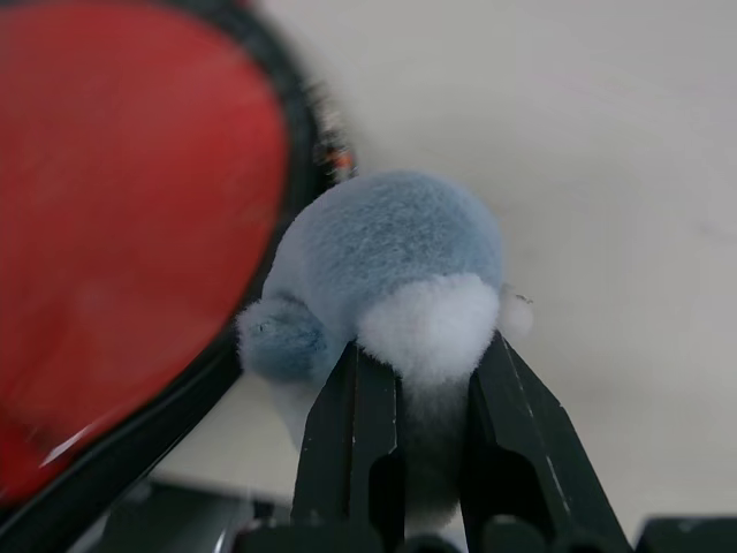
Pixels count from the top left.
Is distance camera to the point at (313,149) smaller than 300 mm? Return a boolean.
True

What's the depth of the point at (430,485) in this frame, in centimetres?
Close to 7.0 cm.

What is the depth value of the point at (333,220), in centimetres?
7.8 cm, roughly.

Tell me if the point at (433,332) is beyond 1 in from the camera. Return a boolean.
True

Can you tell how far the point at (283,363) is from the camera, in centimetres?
The camera is 8.5 cm from the point at (283,363).

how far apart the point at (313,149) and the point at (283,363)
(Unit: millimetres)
roughly 103 mm

